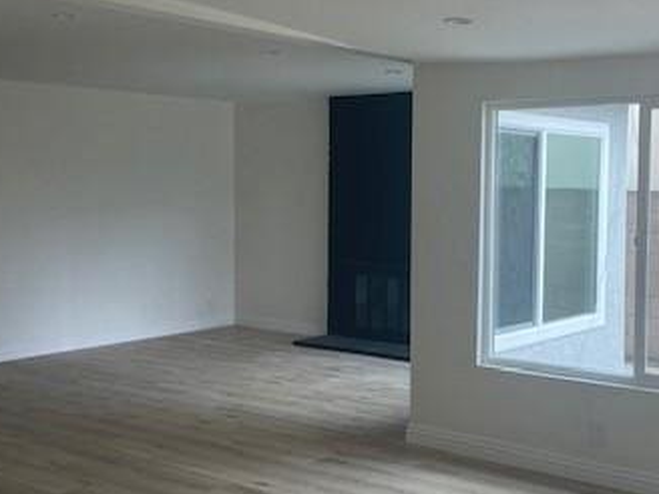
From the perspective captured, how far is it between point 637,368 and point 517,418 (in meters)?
0.73

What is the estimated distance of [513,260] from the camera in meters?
5.27

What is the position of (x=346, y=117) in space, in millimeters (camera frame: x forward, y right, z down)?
(8827, 167, -1260)

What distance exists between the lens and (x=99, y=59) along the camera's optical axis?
20.0ft

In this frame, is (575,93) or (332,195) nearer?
(575,93)

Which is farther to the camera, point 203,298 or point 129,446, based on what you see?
point 203,298

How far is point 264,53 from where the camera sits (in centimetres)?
561

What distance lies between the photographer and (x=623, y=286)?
4.83m

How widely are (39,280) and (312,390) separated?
111 inches

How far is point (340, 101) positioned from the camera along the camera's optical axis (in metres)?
8.85

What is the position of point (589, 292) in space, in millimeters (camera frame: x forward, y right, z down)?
(4992, 1427, 246)

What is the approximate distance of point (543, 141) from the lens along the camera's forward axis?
5133mm

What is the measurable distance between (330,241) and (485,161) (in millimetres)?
3987

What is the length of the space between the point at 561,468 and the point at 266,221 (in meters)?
5.30

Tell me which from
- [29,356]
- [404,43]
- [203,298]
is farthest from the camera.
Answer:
[203,298]

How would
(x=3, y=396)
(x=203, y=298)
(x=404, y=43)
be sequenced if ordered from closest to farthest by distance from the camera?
1. (x=404, y=43)
2. (x=3, y=396)
3. (x=203, y=298)

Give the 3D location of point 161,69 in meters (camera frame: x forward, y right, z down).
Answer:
(6.66, -1.22, -1.30)

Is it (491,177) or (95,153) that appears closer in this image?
(491,177)

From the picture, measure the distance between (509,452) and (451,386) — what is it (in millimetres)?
503

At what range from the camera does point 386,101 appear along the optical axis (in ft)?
28.2

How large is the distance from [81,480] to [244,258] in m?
5.15

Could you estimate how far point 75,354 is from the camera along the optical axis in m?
8.14

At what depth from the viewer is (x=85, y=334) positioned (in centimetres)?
848
